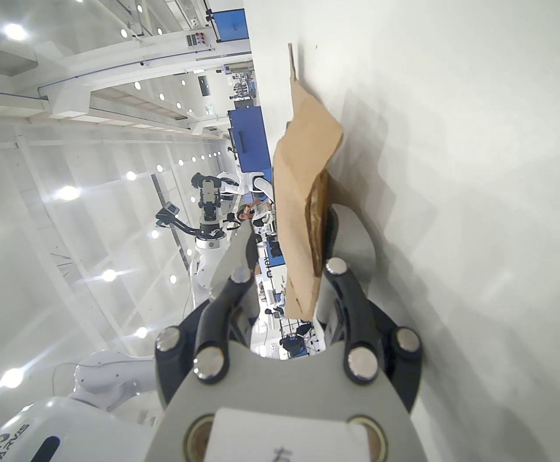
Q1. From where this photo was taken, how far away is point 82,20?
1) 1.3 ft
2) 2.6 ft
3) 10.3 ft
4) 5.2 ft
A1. 3)

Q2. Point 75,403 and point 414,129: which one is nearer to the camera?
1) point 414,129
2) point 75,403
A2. 1)

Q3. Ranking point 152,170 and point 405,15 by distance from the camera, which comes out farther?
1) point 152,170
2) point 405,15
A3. 1)

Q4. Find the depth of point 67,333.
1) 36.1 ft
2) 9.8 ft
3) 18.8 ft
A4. 2)

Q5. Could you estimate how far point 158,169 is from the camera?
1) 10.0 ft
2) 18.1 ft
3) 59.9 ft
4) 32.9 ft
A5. 2)

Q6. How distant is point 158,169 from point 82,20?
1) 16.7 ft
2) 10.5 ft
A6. 2)

